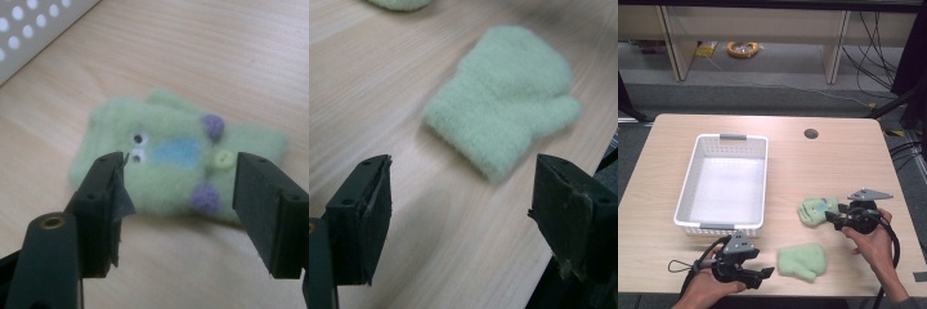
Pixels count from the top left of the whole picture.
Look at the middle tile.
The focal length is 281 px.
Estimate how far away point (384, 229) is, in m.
0.09
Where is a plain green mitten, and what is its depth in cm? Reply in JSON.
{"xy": [500, 103], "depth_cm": 16.1}
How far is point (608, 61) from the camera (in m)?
0.25
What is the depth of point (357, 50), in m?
0.18
